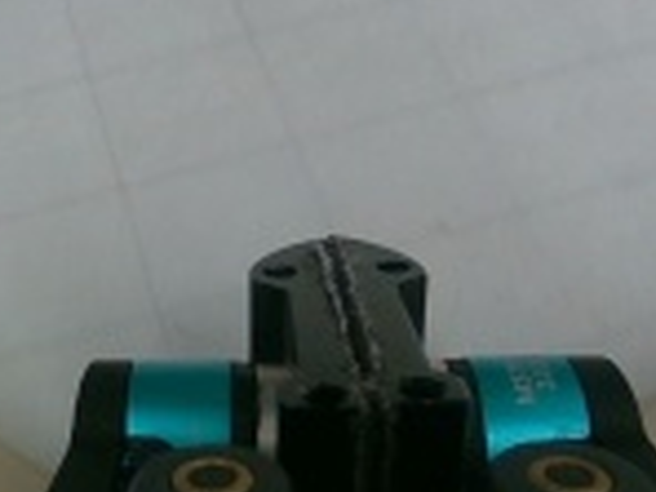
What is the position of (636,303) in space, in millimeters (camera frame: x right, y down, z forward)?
(37, 7, 121)

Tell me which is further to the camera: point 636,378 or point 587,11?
point 587,11

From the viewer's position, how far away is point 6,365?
0.111 metres

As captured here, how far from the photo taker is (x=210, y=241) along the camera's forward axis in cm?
12.2

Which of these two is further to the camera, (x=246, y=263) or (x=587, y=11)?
(x=587, y=11)

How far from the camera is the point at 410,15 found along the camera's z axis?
0.143m

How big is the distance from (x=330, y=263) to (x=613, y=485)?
1.36 inches

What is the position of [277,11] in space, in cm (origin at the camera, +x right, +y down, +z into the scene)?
(-0.8, -3.4, 14.2)

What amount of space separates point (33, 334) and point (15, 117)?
0.110 feet

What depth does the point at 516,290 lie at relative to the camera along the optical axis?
12.1 centimetres

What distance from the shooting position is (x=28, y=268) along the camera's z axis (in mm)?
118

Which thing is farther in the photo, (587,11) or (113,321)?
(587,11)

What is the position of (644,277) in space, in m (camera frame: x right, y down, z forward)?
(0.039, 0.004, 0.123)

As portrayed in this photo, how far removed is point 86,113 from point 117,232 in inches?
0.79

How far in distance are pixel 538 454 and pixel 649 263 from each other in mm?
62

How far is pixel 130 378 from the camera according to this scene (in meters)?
0.076

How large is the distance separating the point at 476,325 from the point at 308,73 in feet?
0.144

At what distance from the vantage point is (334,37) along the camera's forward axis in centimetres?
14.0

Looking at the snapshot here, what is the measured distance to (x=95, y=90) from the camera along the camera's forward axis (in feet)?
0.437

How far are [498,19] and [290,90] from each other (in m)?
0.033

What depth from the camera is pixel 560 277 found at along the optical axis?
122mm
